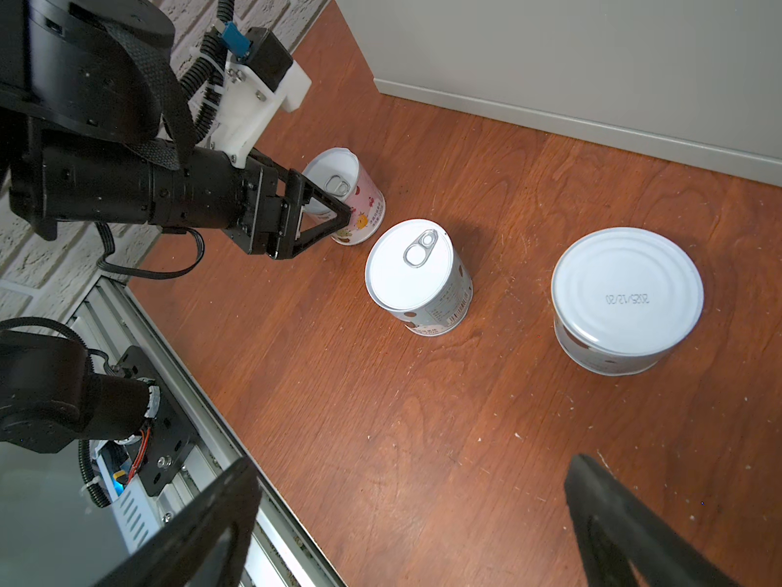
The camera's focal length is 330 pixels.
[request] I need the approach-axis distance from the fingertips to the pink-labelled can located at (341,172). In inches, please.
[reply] 10.8
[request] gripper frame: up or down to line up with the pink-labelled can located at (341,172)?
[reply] up
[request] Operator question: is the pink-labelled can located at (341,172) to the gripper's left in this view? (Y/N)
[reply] Y.
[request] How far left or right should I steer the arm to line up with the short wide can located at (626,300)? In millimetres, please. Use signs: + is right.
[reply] 127
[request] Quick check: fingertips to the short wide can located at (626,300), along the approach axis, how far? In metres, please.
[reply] 0.104
